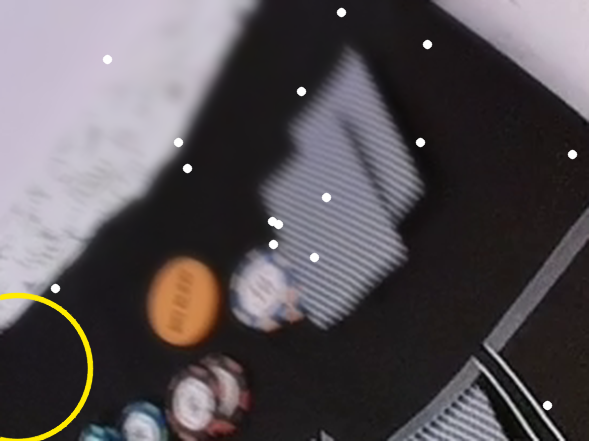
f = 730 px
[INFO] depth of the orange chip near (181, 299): 40.3 centimeters.
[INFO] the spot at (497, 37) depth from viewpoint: 32.2 centimeters.
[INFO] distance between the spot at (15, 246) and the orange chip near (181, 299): 22.3 centimeters.
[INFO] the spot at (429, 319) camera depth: 30.1 centimeters.
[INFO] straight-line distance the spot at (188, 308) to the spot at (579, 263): 21.6 centimeters.
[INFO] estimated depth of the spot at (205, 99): 43.5 centimeters.
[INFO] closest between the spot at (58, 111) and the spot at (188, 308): The spot at (188, 308).
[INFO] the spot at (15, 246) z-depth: 55.8 centimeters.
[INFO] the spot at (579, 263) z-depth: 26.0 centimeters.
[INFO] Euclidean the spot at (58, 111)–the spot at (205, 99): 16.5 centimeters.
